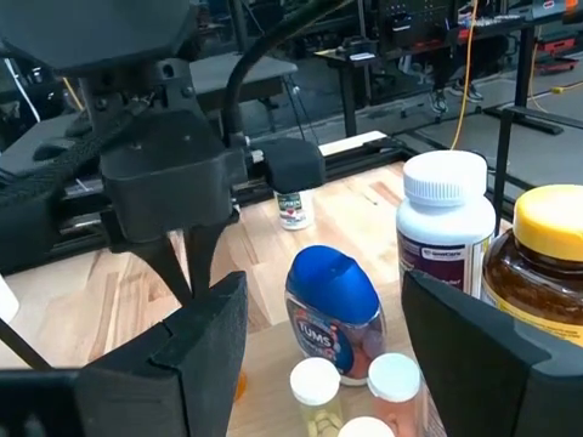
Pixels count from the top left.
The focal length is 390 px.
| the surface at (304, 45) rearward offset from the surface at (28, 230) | 318.6 cm |
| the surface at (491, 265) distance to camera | 20.1 cm |
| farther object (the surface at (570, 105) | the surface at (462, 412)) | the surface at (570, 105) |
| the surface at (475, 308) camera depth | 7.8 cm |
